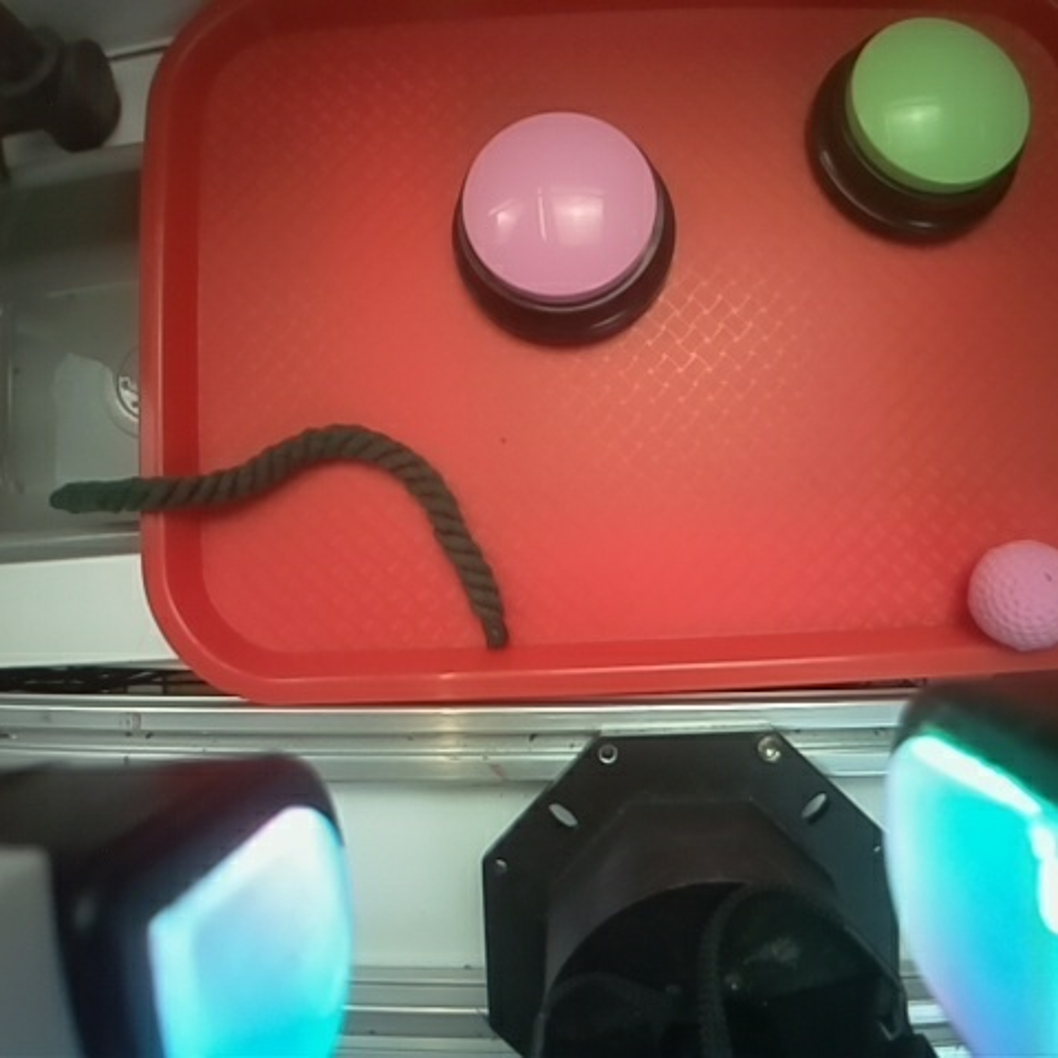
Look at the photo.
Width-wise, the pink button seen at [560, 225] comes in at 72 mm.
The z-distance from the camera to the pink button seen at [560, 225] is 255 mm.
